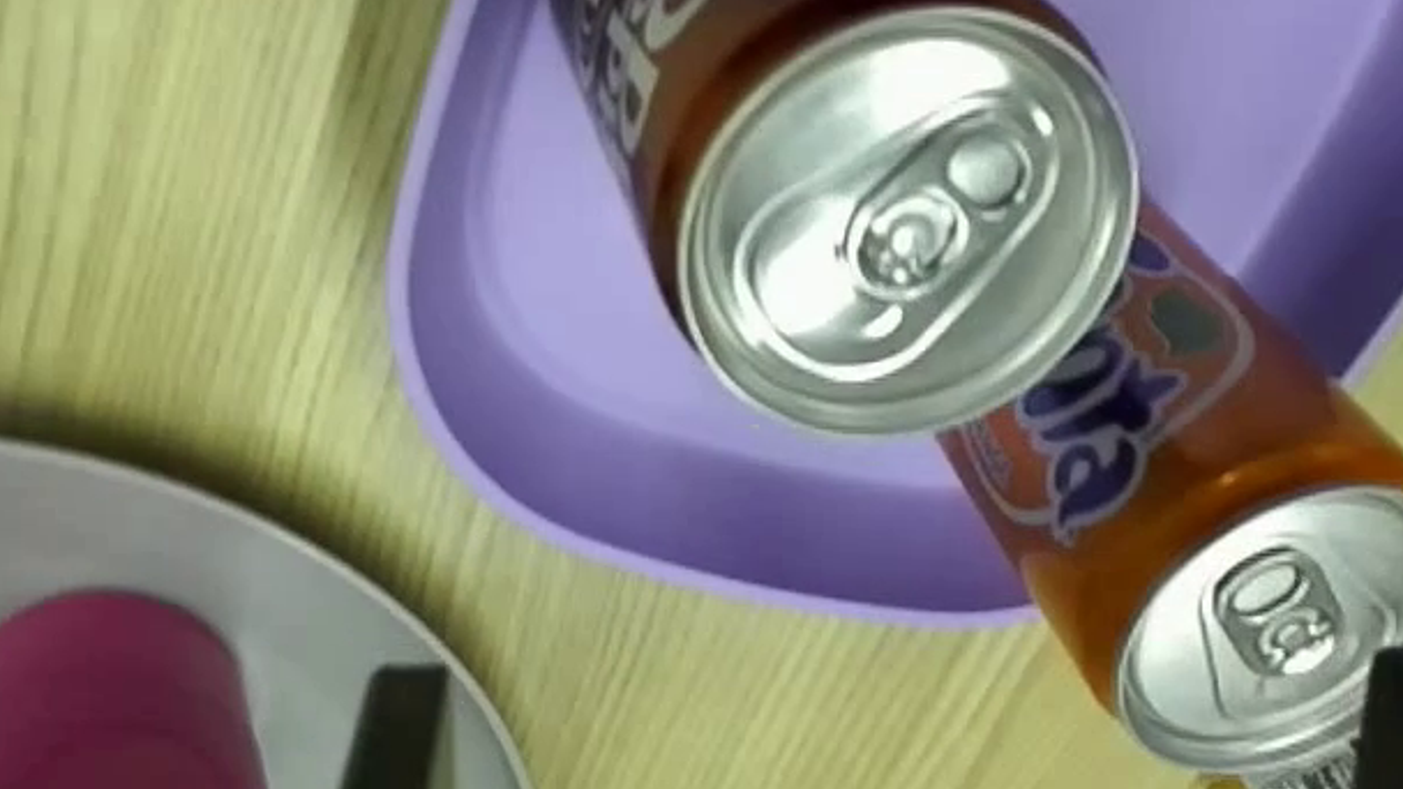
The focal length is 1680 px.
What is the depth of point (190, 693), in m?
0.31
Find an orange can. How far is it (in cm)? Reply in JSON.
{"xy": [1235, 545], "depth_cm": 23.2}
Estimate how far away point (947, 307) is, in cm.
19.9
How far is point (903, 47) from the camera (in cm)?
18.0
